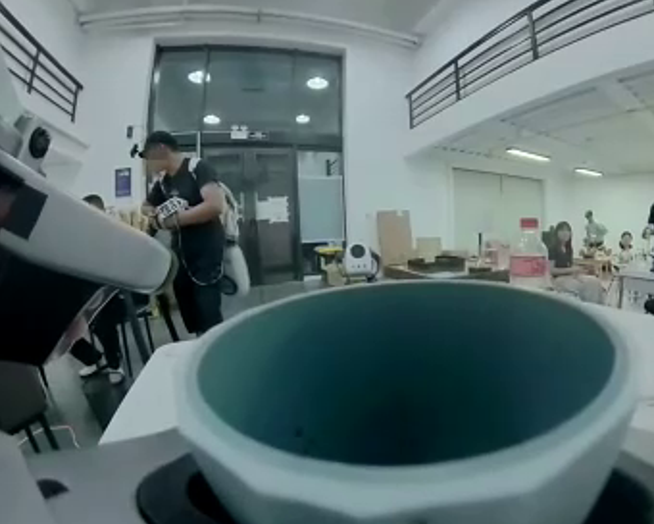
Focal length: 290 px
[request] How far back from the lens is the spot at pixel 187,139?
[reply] 5.12 meters
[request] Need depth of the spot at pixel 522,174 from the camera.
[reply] 5.66 meters
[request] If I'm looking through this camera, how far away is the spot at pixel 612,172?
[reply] 4.19 meters
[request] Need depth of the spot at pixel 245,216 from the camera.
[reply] 5.52 meters
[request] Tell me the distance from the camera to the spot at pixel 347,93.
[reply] 5.31 meters
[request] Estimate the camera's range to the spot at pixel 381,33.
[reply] 5.03 meters
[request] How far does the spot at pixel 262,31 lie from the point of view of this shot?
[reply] 4.86 meters
